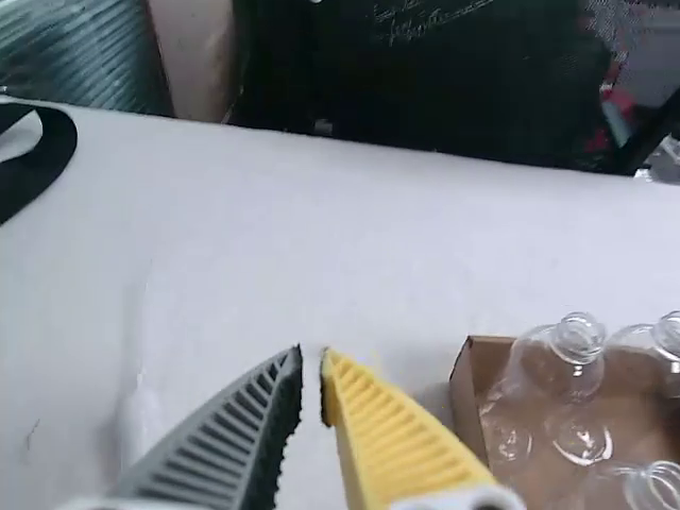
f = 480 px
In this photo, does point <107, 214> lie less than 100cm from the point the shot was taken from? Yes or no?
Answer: Yes
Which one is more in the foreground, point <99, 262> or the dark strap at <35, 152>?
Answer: point <99, 262>
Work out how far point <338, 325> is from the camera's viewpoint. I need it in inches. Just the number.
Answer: 13.5
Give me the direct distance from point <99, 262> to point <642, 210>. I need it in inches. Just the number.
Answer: 18.0
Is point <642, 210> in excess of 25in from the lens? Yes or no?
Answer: No
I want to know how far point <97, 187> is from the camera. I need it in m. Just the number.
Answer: 0.448
